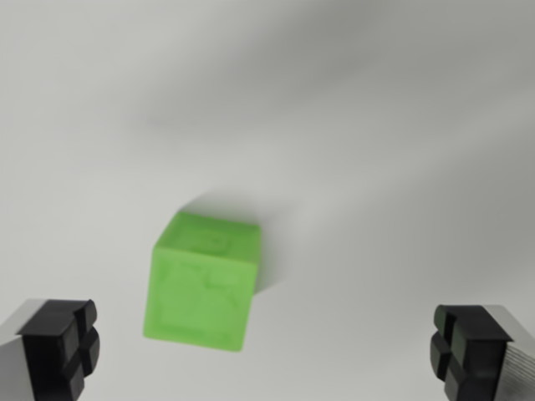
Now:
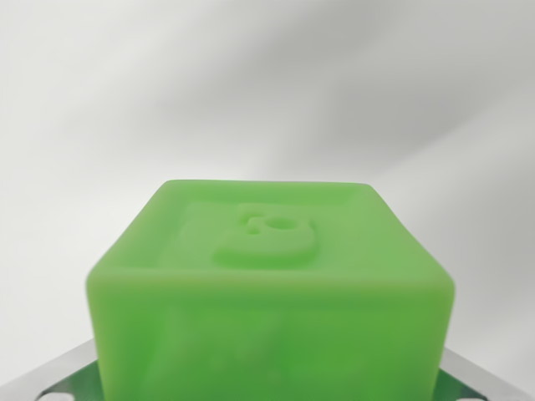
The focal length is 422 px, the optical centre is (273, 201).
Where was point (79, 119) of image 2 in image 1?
[80, 130]
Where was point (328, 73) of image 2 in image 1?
[299, 104]
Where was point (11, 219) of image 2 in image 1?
[14, 212]
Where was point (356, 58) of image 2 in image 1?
[323, 93]
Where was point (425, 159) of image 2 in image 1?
[379, 182]
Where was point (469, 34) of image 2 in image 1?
[420, 79]
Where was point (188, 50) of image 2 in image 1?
[179, 77]
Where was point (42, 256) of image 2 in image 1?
[40, 247]
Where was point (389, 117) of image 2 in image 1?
[349, 145]
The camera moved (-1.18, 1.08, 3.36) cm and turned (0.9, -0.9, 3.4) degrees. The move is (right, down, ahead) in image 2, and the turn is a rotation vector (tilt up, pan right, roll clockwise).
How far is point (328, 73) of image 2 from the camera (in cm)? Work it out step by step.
In image 1: (299, 104)
Lens distortion: small
Corrected for the turn = (299, 104) rotated by (-0.9, 0.9, -3.4) degrees = (300, 109)
Parallax in y = 109 - 73 = 36 px
Pixels from centre = 109 - 201 = -92 px
Depth = (focal length × move down - pixels from centre × move ahead) / parallax = (422 × 1.08 - (-92) × 3.36) / 36 = (455.76 - (-309.12)) / 36 = 764.88 / 36 = 21.2 cm
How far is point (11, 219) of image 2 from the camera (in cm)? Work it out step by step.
In image 1: (14, 212)
Lens distortion: small
Corrected for the turn = (14, 212) rotated by (-0.9, 0.9, -3.4) degrees = (24, 234)
Parallax in y = 234 - 219 = 15 px
Pixels from centre = 234 - 201 = 33 px
Depth = (focal length × move down - pixels from centre × move ahead) / parallax = (422 × 1.08 - 33 × 3.36) / 15 = (455.76 - 110.88) / 15 = 344.88 / 15 = 23.0 cm
